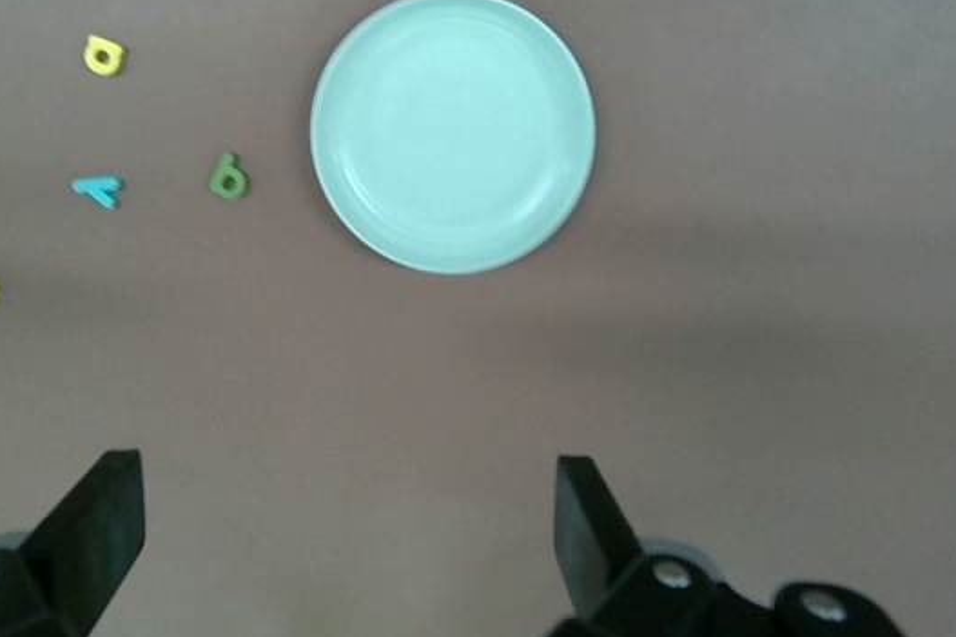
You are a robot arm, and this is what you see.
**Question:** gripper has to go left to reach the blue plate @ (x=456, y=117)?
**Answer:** No

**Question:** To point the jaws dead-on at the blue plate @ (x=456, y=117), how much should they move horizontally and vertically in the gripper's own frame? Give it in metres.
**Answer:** Right by 0.054 m / up by 0.090 m

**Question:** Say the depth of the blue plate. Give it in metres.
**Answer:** About 0.511 m

